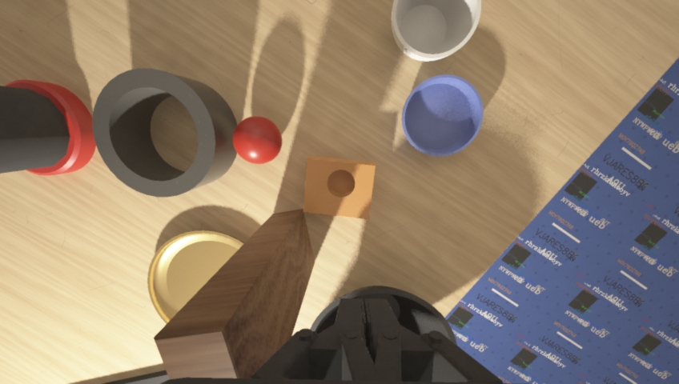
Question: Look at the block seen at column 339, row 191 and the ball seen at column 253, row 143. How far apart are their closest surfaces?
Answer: About 1.0 inches.

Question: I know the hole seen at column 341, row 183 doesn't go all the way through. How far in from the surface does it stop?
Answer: About 0.6 inches.

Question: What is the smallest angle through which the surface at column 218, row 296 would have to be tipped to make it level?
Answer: About 90°.

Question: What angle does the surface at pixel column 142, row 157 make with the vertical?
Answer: About 0°.

